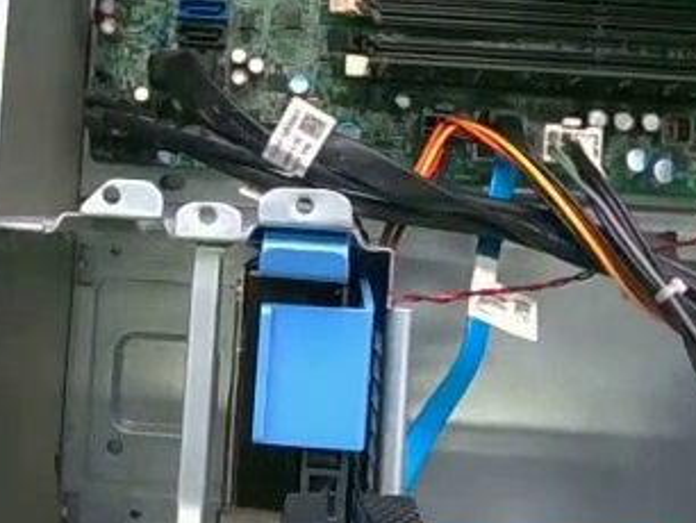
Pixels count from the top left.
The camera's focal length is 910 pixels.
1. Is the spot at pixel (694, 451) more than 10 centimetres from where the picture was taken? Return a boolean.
true
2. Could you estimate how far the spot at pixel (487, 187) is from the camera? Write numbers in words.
twenty-nine centimetres
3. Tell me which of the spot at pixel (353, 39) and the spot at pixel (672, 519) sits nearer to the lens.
the spot at pixel (353, 39)
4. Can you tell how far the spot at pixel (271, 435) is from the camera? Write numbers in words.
seventeen centimetres
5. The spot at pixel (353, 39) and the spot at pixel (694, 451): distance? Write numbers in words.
nineteen centimetres
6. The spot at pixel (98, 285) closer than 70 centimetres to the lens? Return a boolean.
true
